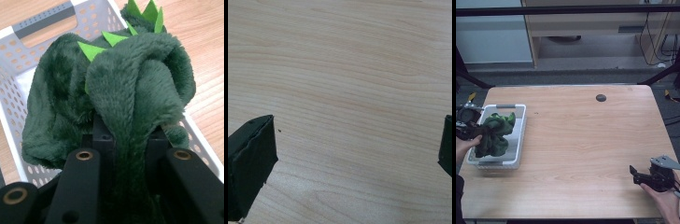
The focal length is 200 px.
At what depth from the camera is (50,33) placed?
0.296 m

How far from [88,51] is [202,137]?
15.0 centimetres

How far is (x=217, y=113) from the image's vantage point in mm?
282

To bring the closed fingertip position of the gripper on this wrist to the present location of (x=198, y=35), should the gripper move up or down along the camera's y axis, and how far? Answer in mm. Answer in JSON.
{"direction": "up", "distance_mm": 125}

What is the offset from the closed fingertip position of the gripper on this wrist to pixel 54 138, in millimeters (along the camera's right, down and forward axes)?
(-38, 9, 7)

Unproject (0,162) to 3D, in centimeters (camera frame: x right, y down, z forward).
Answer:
(-15.2, 6.9, 26.6)

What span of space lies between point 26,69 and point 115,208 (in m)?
0.274

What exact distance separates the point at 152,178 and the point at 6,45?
0.826ft

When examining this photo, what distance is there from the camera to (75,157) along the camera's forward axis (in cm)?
7.1

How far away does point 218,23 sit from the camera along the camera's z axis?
1.062 ft

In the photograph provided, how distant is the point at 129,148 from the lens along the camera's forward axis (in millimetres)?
79

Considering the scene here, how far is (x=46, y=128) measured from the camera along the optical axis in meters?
0.122

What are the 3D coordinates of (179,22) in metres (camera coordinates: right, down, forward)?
(0.107, -0.143, 0.326)

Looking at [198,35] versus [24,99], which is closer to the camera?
[24,99]

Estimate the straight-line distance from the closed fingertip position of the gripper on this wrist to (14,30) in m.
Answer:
0.206

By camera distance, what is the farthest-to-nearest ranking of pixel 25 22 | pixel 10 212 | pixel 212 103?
1. pixel 212 103
2. pixel 25 22
3. pixel 10 212

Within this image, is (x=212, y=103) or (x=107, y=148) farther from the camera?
(x=212, y=103)

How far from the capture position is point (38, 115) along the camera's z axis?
125 mm

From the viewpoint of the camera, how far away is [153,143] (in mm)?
76

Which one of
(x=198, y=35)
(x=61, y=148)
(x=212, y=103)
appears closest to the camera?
(x=61, y=148)

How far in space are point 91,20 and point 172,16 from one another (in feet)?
0.453

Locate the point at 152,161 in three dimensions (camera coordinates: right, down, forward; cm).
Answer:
(1.5, 1.9, 7.7)

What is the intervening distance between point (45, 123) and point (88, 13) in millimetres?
200

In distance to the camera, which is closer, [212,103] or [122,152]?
[122,152]

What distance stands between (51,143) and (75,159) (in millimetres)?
56

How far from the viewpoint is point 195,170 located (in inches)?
2.56

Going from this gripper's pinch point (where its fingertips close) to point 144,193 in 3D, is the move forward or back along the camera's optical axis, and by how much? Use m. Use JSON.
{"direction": "back", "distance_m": 0.035}
